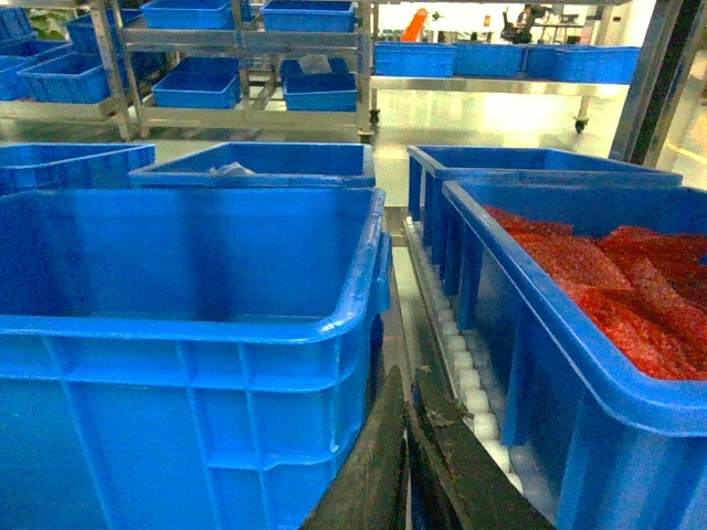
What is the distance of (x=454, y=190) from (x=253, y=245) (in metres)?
0.259

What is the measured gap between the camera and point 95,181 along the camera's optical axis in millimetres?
847

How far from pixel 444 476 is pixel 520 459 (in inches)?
12.60

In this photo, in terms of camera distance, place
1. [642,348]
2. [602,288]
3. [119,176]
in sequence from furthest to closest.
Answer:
[119,176] > [602,288] > [642,348]

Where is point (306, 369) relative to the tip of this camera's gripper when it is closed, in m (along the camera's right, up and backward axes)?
(-0.033, -0.020, -0.100)

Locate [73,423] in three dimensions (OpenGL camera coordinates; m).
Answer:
(-0.144, -0.074, -0.222)

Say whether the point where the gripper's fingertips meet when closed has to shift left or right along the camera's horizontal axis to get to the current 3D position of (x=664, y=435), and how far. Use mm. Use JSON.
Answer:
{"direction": "right", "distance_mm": 109}

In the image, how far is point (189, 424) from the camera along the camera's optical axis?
21.7 centimetres

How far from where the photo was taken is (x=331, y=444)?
0.224 m

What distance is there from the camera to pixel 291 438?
0.220m

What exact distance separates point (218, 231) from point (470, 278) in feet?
0.987

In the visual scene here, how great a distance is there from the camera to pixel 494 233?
37.8 cm

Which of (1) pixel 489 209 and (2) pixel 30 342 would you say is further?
(1) pixel 489 209

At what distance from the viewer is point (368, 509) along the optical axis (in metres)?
0.064

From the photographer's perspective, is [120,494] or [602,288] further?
[602,288]

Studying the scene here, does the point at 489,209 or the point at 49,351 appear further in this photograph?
the point at 489,209

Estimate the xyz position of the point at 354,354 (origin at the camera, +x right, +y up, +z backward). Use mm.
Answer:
(-3, -39, -217)

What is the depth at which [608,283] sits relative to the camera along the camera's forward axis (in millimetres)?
476

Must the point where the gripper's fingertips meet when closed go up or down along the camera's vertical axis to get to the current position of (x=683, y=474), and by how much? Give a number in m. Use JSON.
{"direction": "down", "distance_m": 0.065}

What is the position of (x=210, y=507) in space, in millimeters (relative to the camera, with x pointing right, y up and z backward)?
(-82, -127, -242)

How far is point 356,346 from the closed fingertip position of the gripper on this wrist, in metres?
0.118

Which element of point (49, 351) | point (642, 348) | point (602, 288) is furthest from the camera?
point (602, 288)

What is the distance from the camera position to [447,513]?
2.96 inches

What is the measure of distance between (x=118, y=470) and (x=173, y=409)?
0.196ft

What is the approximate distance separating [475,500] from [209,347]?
0.154m

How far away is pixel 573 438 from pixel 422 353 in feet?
1.185

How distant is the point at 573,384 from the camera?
25.1cm
